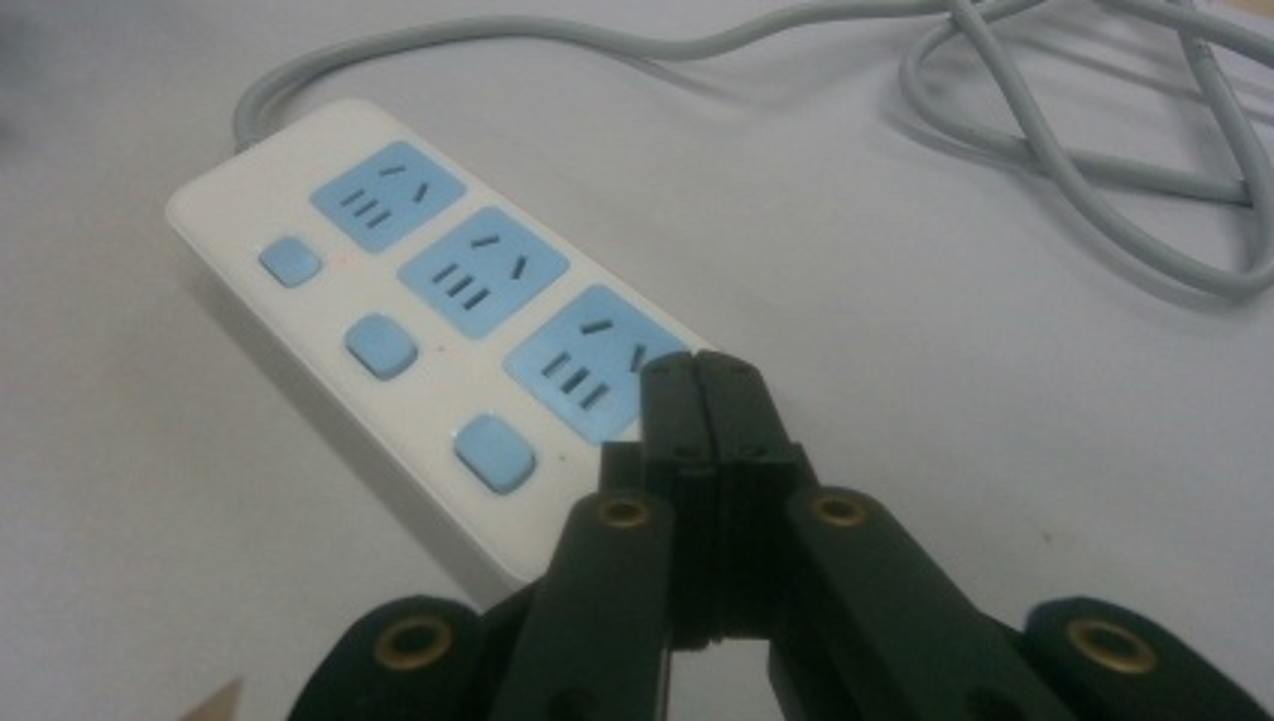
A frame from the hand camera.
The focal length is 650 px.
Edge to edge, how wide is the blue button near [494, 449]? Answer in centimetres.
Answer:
1.2 centimetres
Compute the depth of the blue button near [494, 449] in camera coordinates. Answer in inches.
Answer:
5.7 inches
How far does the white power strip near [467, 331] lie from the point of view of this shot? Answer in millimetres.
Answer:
161 millimetres
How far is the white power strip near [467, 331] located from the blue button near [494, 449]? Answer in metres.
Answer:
0.033 metres
